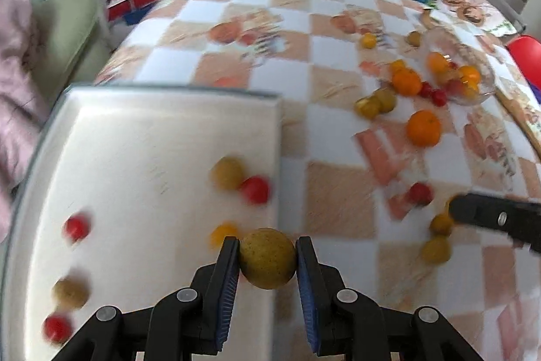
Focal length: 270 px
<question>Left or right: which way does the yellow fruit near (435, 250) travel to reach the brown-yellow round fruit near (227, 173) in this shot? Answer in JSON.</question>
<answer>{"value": "left"}</answer>
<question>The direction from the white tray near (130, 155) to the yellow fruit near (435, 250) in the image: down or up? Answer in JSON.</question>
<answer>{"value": "down"}</answer>
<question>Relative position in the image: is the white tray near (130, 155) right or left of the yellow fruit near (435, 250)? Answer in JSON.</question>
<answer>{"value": "left"}</answer>
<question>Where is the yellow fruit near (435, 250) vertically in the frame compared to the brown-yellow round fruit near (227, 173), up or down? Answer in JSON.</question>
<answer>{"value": "down"}</answer>
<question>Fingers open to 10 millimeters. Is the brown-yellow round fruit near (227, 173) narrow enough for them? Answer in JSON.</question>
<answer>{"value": false}</answer>
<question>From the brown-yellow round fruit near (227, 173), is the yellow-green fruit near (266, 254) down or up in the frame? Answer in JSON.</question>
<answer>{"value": "down"}</answer>
